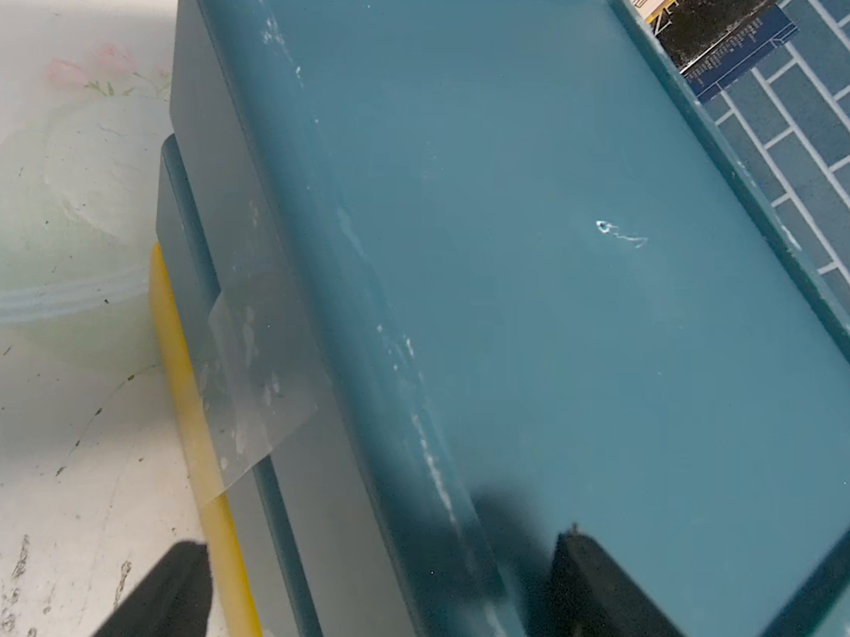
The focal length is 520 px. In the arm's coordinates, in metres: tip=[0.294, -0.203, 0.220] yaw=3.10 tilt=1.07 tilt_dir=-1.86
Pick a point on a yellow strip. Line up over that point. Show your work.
Yellow strip: at (229, 574)
Going straight down, the gripper lands at: (380, 543)
Error right in the image: about 0.005 m (as if seen from straight overhead; perspective puts the point's pixel left of the landing spot)
Error up in the image: about -0.001 m
Image right, in the arm's axes = (cos(yaw), sin(yaw)) = (cos(3.10), sin(3.10)) = (-0.999, 0.042)
Image up, in the arm's axes = (-sin(yaw), cos(yaw)) = (-0.042, -0.999)
Move = error right * image right + error up * image up = 0.005 * (-0.999, 0.042) + (-0.001) * (-0.042, -0.999) = (-0.005, 0.001) m
New position = tip + move = (0.294, -0.203) + (-0.005, 0.001) = (0.289, -0.202) m
Distance to move = sqrt((-0.005)^2 + 0.001^2) = 0.005 m
Lined up already (within 0.02 m)? 0.005 < 0.02, so yes
